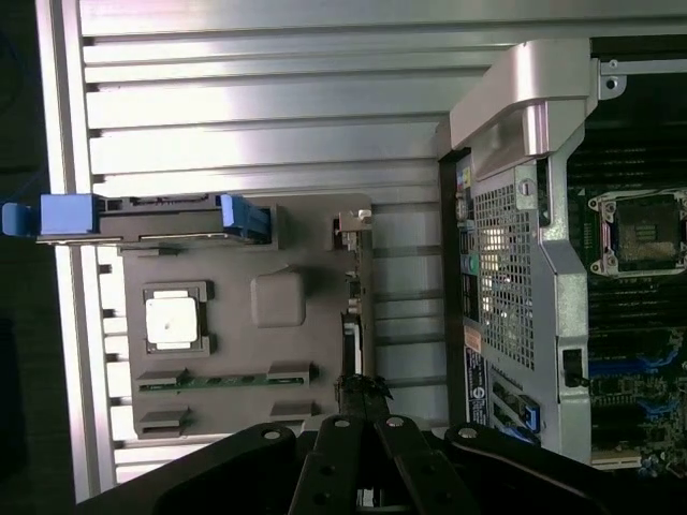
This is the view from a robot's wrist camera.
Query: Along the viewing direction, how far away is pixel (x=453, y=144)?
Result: Estimated at 32.0 centimetres.
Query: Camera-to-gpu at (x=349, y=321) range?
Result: 30.5 centimetres, roughly.
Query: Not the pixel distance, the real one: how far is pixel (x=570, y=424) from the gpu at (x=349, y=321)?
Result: Estimated: 14.9 centimetres.
